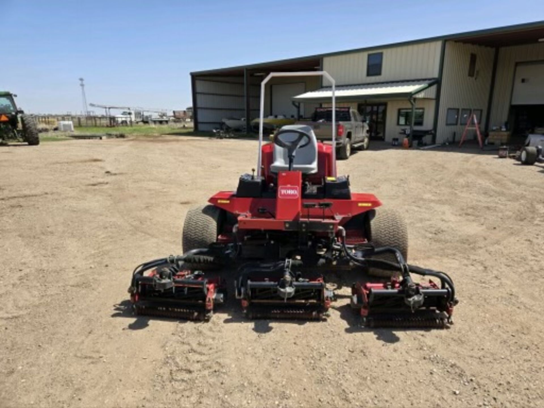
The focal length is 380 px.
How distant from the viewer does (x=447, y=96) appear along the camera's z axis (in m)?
19.9

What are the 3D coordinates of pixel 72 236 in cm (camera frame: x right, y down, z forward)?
(-308, 50, 580)

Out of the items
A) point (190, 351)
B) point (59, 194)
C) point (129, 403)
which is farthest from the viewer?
point (59, 194)

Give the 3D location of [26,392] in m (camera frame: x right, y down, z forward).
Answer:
(-1.67, 1.28, 2.56)

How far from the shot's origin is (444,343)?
10.3ft

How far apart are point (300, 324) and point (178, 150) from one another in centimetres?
1633

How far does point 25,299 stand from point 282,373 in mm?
2849

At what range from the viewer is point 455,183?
9992 mm

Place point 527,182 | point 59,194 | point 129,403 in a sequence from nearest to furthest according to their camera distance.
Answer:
1. point 129,403
2. point 59,194
3. point 527,182

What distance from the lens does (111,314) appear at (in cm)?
357

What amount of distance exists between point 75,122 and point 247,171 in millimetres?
46290

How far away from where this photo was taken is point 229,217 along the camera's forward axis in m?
4.77

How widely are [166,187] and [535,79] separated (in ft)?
71.7

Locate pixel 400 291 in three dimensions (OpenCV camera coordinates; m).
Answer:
(1.10, 0.75, 3.23)

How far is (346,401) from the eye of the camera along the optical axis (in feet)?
8.19

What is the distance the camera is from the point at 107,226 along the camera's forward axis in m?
6.29

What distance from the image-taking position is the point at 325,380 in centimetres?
270

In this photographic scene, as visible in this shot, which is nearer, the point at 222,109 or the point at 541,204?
the point at 541,204

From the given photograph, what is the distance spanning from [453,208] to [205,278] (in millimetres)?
5682

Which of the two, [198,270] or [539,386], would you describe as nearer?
[539,386]

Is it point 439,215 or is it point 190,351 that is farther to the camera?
point 439,215

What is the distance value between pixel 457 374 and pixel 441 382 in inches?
6.8

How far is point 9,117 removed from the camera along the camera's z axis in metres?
18.1
